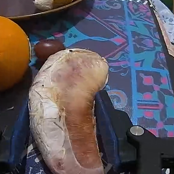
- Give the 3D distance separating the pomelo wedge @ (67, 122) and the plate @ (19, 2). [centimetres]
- I get 17.1 centimetres.
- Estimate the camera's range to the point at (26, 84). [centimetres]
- Roughly 13.4 centimetres.
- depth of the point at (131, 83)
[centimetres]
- Looks like 14.2 centimetres.
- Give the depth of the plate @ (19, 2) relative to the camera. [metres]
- 0.197 metres, roughly.
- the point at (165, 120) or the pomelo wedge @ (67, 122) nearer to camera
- That would be the pomelo wedge @ (67, 122).
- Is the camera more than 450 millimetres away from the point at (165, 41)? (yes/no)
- No
